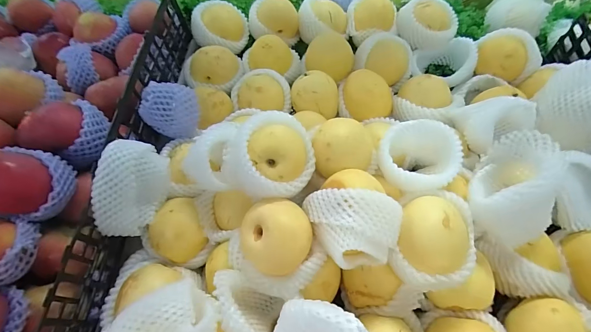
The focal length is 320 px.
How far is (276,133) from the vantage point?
1.214 feet

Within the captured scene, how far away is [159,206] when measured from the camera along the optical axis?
42.2 cm

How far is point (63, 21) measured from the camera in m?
0.59

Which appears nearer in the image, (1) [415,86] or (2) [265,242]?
(2) [265,242]

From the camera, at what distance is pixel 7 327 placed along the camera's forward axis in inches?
13.09

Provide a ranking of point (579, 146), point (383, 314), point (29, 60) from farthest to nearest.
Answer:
point (29, 60), point (579, 146), point (383, 314)

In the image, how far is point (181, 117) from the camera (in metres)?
0.47

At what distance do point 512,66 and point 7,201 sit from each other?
701mm

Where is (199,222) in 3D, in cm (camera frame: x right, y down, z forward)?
(-12.2, 7.1, 41.0)

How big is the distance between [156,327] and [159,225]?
0.491 feet

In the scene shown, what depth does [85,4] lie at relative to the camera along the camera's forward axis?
0.59m

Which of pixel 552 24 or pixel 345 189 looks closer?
pixel 345 189

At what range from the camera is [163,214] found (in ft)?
1.34

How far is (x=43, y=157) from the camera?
37.1 centimetres

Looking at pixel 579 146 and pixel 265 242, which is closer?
pixel 265 242

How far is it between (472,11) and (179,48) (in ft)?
1.99

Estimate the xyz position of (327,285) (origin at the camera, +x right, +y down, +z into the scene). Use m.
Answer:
(0.038, 0.141, 0.381)

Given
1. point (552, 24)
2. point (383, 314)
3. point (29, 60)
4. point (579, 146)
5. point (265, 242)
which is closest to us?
point (265, 242)

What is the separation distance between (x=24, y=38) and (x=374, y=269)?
2.228 ft

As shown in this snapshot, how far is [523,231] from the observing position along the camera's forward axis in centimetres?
36.7

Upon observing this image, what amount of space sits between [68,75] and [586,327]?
74.1cm

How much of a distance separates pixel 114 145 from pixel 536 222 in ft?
1.66

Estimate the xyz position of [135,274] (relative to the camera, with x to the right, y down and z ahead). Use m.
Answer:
(-0.190, 0.129, 0.384)
